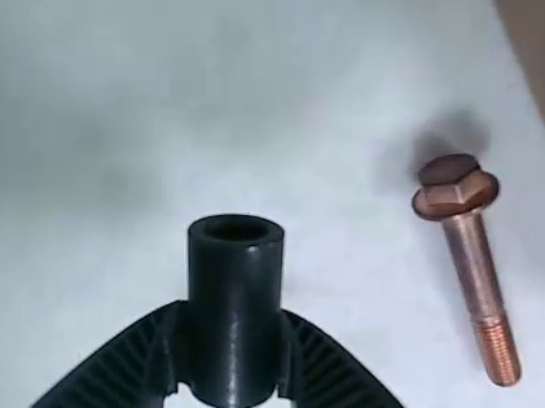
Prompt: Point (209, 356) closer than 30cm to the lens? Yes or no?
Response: yes

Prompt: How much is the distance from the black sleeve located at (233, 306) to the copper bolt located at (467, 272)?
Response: approx. 6.8cm

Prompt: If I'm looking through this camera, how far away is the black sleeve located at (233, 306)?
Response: approx. 11.5cm

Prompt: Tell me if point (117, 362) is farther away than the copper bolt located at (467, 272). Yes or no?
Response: no

